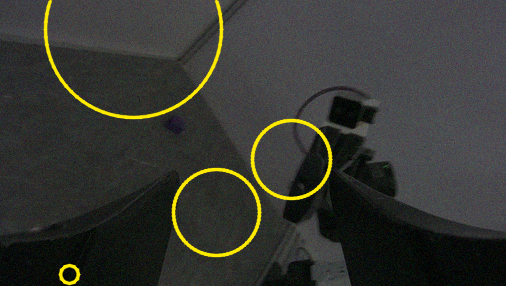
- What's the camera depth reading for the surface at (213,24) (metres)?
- 0.869 metres
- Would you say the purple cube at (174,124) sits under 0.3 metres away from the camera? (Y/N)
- N
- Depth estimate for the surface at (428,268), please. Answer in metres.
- 0.063 metres
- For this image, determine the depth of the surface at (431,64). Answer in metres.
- 0.671 metres
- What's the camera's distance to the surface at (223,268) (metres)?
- 0.590 metres
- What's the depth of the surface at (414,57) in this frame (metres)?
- 0.683 metres
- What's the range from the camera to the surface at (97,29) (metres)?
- 0.614 metres
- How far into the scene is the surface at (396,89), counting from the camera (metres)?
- 0.715 metres
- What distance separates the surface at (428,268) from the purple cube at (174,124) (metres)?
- 0.675 metres
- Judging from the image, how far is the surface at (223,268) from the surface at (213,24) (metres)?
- 0.750 metres
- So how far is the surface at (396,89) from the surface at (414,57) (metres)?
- 0.090 metres
